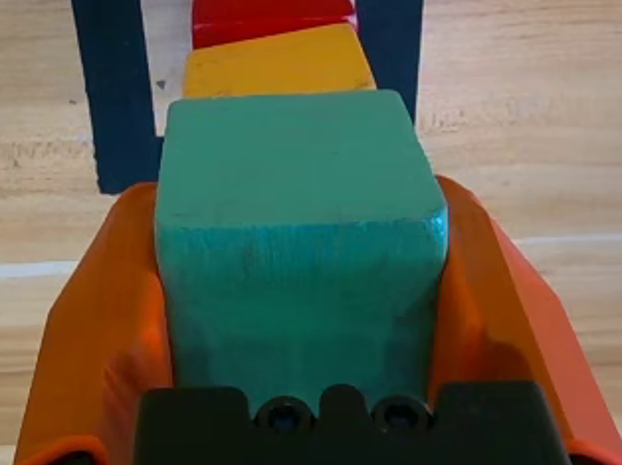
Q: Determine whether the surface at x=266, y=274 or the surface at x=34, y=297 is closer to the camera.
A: the surface at x=266, y=274
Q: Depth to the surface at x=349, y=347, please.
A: 12.2 centimetres
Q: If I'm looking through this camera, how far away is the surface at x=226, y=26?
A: 18.4 centimetres
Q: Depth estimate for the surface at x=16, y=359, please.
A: 29.0 centimetres
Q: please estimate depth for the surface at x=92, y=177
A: 24.8 centimetres
